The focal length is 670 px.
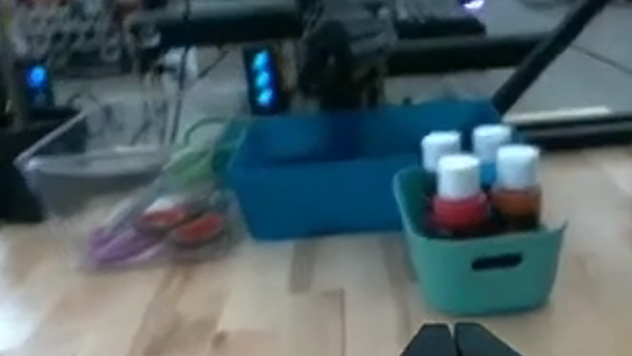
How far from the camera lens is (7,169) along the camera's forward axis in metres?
0.667

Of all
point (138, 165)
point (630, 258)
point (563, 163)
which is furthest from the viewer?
point (563, 163)

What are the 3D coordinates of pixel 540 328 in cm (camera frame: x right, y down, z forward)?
(14.2, 9.5, 40.2)

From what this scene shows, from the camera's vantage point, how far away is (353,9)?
0.720m

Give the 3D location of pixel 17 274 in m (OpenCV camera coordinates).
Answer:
(-0.248, 0.083, 0.584)

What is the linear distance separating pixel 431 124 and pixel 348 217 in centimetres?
19.9

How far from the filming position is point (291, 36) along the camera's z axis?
45.22 inches

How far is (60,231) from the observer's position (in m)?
0.555

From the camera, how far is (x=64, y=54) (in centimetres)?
433.6

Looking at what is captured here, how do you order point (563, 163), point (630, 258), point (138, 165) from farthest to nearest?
point (563, 163) > point (138, 165) > point (630, 258)

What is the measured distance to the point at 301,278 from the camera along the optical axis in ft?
1.677

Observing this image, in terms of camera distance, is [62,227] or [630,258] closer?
[630,258]

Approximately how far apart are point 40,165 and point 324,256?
0.743ft

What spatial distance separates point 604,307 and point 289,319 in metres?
0.211

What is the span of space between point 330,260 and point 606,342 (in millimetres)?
230

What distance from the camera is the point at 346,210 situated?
57.5 centimetres

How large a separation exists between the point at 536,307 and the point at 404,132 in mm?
335

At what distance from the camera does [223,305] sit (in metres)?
0.487

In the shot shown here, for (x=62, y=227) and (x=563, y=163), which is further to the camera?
(x=563, y=163)

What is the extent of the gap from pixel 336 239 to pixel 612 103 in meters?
0.422

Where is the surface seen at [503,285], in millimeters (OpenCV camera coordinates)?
(120, 68, 412)

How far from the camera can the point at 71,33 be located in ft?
14.162
